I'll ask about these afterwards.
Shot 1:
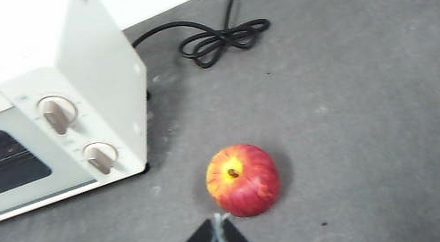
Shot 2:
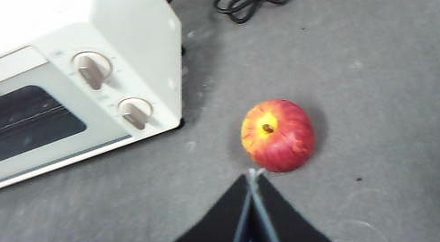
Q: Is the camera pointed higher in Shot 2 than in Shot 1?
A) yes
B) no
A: B
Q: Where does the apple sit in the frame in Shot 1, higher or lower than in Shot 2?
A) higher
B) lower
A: B
